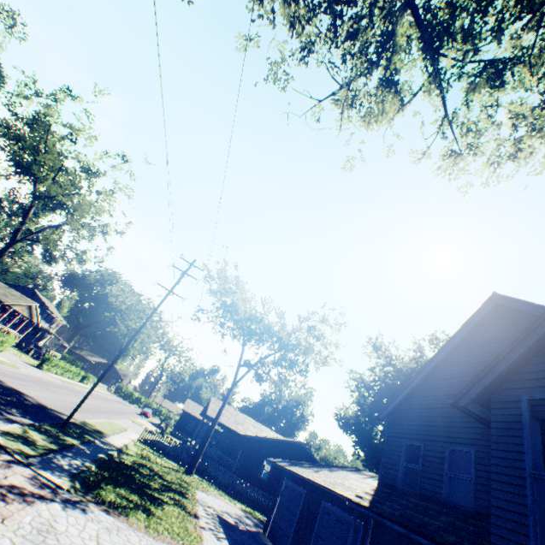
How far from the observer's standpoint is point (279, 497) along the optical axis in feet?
57.0

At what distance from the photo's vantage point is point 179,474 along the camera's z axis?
19.4 m

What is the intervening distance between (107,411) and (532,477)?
37.4 metres

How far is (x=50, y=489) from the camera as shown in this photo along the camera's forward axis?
7650 mm

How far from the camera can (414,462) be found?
1143cm

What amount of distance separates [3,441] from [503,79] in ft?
64.2

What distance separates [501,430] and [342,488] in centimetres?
733

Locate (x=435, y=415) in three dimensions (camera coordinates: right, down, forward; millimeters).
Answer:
(6034, 5307, 10181)

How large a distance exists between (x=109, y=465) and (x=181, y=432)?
45.6 metres

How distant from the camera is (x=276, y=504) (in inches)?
676

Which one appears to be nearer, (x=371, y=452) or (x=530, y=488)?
(x=530, y=488)

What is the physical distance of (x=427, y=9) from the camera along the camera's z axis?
6436mm

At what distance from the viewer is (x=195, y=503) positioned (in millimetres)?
14603

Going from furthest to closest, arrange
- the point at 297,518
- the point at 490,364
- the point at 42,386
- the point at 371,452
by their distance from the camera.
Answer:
the point at 371,452 → the point at 42,386 → the point at 297,518 → the point at 490,364

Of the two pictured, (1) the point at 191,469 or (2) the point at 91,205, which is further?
(2) the point at 91,205

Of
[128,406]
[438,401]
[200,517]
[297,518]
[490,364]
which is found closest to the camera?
[490,364]

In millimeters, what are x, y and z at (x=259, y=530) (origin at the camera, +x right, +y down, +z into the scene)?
(-778, 15620, 16566)

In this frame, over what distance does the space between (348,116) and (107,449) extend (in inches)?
801

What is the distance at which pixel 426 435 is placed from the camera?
10.1 meters

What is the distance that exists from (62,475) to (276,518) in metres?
13.2

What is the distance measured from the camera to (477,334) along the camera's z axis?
10.4 meters

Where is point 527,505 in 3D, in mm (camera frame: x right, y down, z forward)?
(5194, 4743, 5593)

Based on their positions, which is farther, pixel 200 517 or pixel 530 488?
pixel 200 517
